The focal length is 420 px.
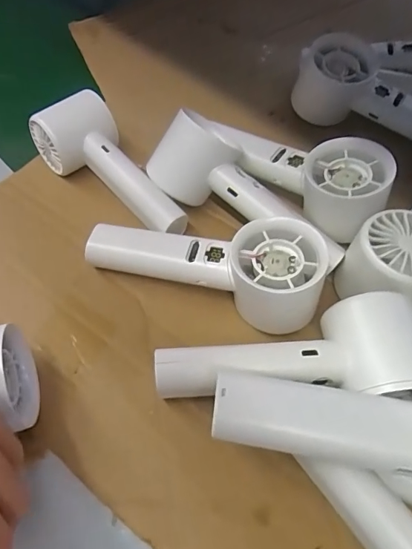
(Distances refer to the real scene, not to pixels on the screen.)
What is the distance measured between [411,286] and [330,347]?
0.197 feet

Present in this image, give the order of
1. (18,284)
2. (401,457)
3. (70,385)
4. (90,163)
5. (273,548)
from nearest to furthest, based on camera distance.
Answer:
(401,457) → (273,548) → (70,385) → (18,284) → (90,163)

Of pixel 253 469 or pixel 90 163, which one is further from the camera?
pixel 90 163

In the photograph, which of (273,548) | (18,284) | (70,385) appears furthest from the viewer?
(18,284)

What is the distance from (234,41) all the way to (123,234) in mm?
286

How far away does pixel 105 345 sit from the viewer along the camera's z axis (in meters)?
0.280

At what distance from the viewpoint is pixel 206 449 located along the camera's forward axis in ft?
0.831

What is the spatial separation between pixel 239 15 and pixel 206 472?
0.470 metres

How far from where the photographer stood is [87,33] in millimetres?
461

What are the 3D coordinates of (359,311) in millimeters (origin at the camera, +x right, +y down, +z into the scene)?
(86, 19, 258)

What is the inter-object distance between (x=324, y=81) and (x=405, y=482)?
0.282m

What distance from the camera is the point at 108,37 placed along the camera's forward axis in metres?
0.463

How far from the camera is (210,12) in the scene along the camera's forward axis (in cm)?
46.8

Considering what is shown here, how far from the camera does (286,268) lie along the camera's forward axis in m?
0.267

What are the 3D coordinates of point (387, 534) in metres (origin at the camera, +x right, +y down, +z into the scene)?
(0.080, 0.115, 0.218)

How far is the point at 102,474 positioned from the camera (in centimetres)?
24.3

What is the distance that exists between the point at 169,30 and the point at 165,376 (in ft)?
1.345

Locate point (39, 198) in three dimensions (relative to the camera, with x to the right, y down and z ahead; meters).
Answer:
(-0.141, -0.064, 0.340)

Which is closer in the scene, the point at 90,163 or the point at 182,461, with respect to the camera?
the point at 182,461

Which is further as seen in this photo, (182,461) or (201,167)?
(201,167)

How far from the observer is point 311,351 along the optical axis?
25.0 cm

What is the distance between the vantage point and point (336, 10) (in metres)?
0.497

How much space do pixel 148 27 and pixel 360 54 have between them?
9.74 inches
